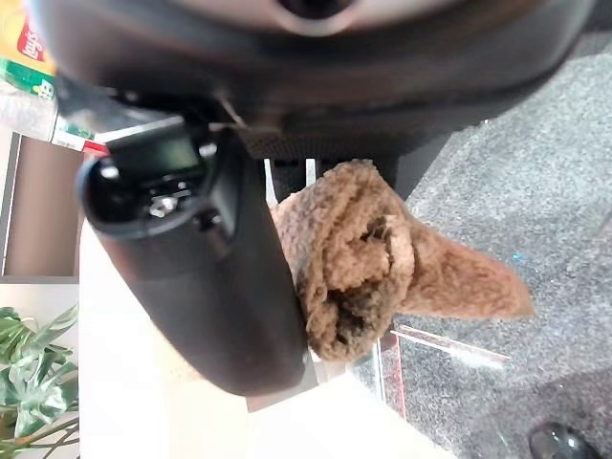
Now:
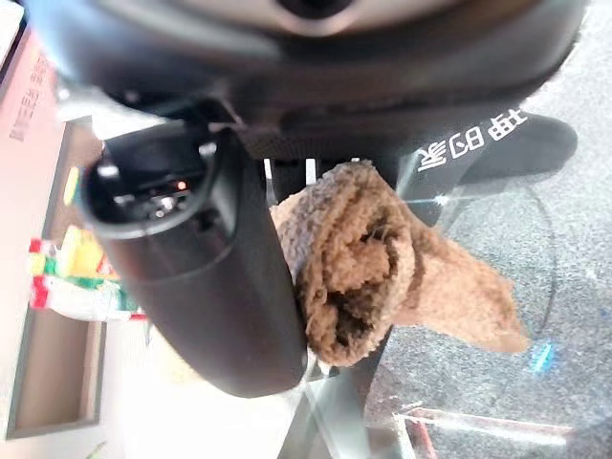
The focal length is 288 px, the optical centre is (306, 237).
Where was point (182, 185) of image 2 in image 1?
moved
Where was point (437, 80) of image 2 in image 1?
on the gripper
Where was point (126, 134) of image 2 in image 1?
moved
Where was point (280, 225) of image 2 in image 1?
moved
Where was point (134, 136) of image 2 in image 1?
moved
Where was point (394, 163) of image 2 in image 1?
on the gripper
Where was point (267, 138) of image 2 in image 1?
on the gripper
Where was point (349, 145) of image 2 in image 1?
on the gripper
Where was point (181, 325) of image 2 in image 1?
on the gripper
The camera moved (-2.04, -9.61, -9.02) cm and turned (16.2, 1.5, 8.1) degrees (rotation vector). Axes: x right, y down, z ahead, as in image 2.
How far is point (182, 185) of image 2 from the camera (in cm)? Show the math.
Match in image 1: it moved, so can't triangulate
Estimated depth ≈ 6.3 cm
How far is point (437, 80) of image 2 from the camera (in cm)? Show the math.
Match in image 1: it moves with the camera, so can't triangulate
Estimated depth ≈ 5.3 cm
